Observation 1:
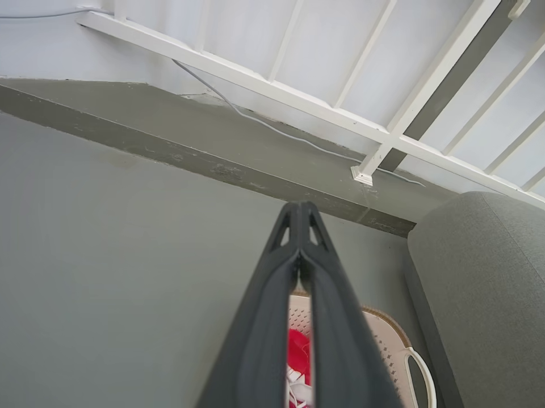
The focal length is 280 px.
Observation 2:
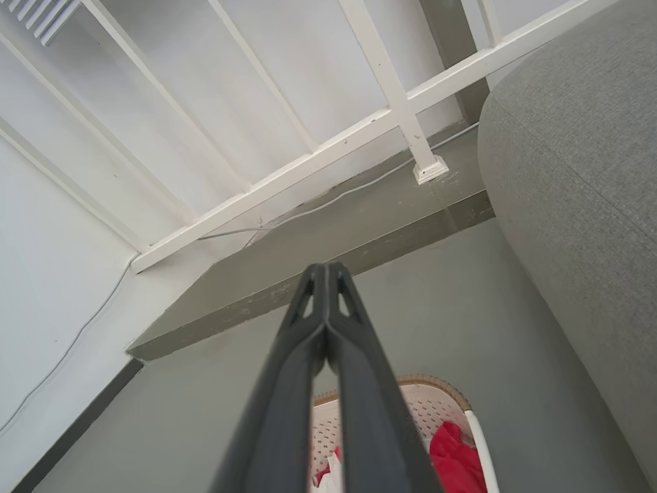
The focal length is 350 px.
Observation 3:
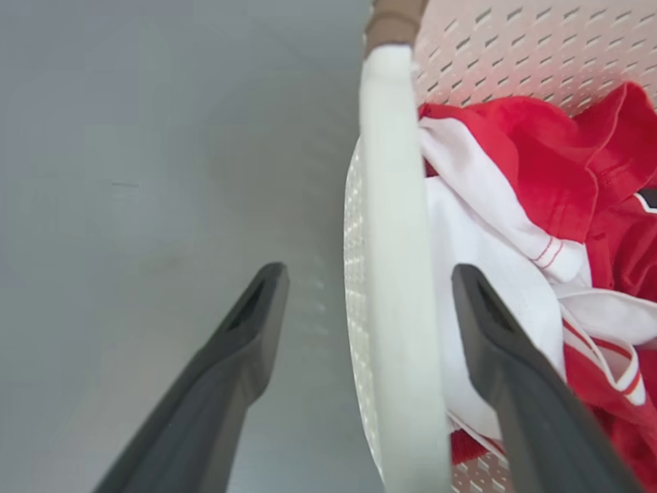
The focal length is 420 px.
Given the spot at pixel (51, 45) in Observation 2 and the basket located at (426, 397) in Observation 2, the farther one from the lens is the spot at pixel (51, 45) in Observation 2.
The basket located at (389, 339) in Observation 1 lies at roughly 0.476 m from the camera.
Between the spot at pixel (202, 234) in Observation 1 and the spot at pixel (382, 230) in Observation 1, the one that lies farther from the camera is the spot at pixel (382, 230) in Observation 1.
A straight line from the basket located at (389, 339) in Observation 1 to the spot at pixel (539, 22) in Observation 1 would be 1.006 m long.
